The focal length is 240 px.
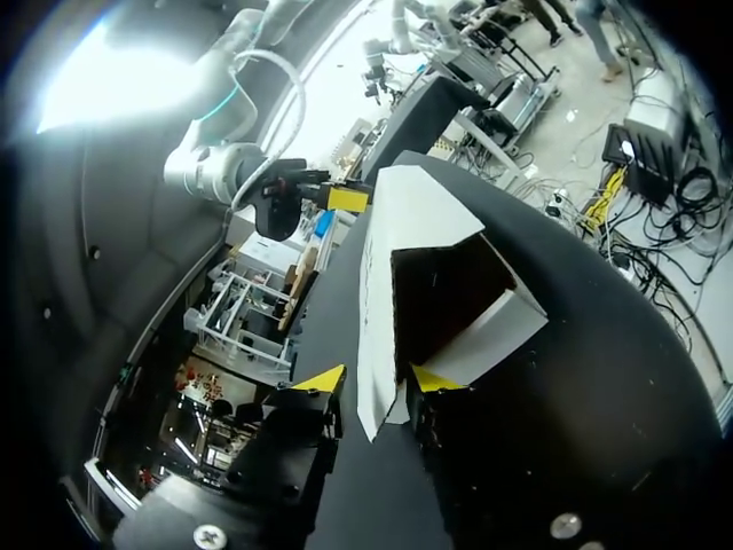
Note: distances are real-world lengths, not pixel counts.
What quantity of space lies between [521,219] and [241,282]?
12.533 feet

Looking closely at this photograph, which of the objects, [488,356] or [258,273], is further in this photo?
[258,273]

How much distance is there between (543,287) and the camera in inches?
4.88

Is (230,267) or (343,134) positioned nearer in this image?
(230,267)

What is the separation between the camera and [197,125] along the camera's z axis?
0.803 feet

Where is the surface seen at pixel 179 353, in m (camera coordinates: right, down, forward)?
(-2.701, 0.956, 2.377)

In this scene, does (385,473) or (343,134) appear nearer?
(385,473)

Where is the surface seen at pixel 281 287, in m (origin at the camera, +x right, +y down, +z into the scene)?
(-1.605, 0.058, 3.841)

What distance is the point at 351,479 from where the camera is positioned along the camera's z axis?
0.669ft

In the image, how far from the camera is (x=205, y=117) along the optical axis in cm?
24.1

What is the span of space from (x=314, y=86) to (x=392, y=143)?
3918 mm

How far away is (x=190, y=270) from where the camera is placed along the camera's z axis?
10.333 ft

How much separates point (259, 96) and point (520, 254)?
15.809 ft

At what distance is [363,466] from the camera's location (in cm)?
19.9

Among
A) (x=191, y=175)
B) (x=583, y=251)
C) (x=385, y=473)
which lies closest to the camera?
(x=583, y=251)

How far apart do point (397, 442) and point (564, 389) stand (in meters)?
0.147

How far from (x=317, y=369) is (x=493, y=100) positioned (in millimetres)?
1770

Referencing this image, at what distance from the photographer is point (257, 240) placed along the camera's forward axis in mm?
4024

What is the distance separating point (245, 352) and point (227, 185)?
3316 millimetres

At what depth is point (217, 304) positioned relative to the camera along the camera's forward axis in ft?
8.955

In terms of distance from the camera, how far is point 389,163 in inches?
41.87

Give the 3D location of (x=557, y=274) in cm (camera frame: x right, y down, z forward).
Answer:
(10.9, -0.6, 11.7)

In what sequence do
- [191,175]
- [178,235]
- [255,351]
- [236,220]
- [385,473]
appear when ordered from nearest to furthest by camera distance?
[385,473] → [191,175] → [255,351] → [178,235] → [236,220]
